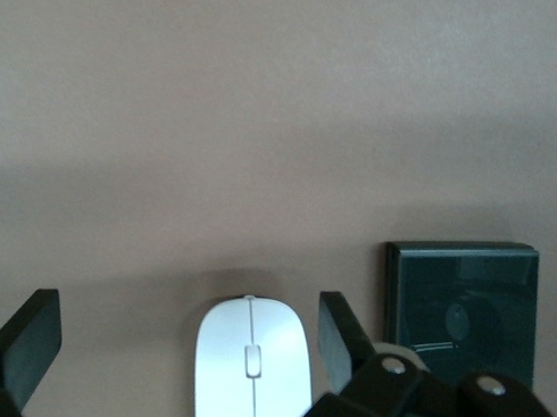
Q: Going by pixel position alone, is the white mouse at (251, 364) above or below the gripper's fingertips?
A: below
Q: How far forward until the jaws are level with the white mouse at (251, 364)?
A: 4.7cm
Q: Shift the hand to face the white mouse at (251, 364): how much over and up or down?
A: right 2.7cm / down 4.7cm
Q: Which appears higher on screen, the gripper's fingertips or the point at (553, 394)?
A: the gripper's fingertips
